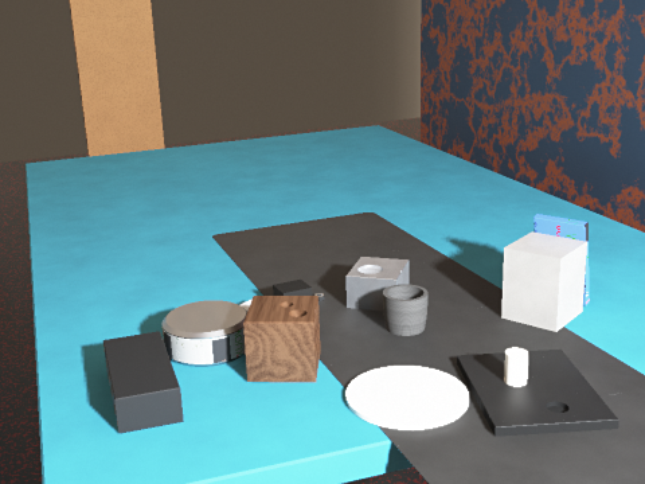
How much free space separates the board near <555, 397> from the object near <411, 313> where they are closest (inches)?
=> 2.7 inches.
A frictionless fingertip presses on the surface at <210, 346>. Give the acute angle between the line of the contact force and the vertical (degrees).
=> 90°.
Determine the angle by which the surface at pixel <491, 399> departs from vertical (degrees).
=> 89°.
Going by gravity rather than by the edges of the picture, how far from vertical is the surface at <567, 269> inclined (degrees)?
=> 0°.
